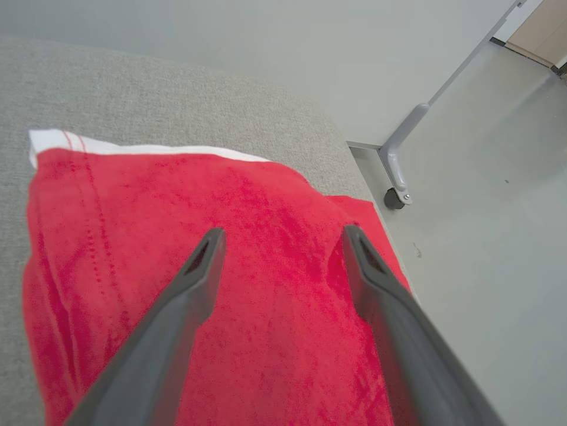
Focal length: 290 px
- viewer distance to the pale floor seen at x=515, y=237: 108.0 centimetres.
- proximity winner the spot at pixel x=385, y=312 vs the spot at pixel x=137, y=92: The spot at pixel x=385, y=312.
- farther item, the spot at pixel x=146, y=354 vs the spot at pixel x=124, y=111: The spot at pixel x=124, y=111.
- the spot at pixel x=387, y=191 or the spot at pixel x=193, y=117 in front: The spot at pixel x=193, y=117.
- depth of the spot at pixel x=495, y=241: 100.9 centimetres.
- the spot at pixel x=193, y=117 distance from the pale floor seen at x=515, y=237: 125.3 centimetres.
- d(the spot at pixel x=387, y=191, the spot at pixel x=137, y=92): 79.9 centimetres.
